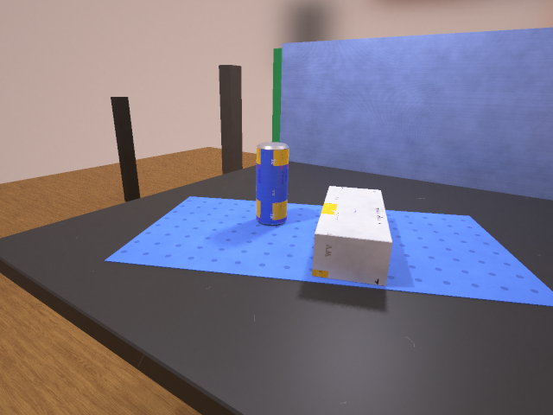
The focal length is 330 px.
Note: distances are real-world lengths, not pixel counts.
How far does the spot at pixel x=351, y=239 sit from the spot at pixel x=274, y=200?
about 189 mm
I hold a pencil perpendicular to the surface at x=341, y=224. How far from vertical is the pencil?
about 0°
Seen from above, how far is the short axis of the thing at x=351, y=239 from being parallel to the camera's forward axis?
about 77°
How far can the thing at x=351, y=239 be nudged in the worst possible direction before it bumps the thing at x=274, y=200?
about 66 mm
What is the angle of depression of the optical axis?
about 20°
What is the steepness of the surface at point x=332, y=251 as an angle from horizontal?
about 90°
